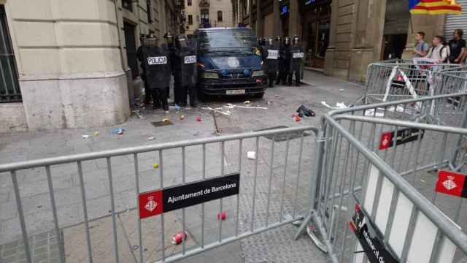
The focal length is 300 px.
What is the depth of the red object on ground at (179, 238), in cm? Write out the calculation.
Opposite edges: (172, 243), (185, 232)
True size ≈ 16.4 cm
Size in the image = √((185 - 172)² + (243 - 232)²) = 17 px
Depth = focal length · true size / size in the image = 300 · 16.4 / 17 = 289.4 cm
